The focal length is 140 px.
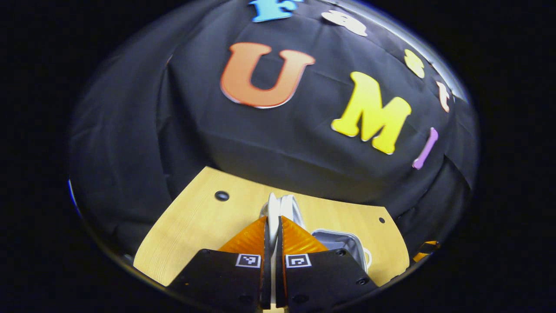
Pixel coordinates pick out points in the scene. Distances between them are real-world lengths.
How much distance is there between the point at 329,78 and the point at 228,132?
0.43m

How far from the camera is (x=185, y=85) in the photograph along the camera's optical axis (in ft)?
1.21

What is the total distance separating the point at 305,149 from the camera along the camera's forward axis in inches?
19.94

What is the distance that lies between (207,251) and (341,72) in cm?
58.7

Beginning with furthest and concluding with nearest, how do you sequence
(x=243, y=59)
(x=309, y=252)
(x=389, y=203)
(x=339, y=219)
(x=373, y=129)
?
(x=389, y=203) → (x=339, y=219) → (x=373, y=129) → (x=243, y=59) → (x=309, y=252)

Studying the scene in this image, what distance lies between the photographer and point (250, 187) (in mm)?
538

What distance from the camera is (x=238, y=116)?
1.504ft

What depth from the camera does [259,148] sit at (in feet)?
1.67

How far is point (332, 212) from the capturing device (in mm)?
546

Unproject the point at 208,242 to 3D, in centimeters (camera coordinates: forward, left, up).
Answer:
(26.9, 17.9, -24.8)

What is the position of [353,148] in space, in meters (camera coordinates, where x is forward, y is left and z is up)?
(0.489, -0.300, 0.046)

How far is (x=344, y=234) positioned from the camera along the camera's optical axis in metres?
0.35

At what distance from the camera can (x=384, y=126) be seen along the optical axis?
43.5 centimetres

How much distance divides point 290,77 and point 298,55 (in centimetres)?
10.7

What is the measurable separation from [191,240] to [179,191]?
0.46 metres

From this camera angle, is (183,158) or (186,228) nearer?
(186,228)

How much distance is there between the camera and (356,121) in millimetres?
443

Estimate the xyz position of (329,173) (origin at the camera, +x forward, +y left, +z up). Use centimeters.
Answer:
(54.7, -21.6, -6.8)

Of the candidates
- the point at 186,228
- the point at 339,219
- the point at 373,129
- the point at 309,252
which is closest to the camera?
the point at 309,252

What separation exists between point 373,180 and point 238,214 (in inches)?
24.53

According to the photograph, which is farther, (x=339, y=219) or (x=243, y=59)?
(x=339, y=219)

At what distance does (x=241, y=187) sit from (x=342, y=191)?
46.1 cm
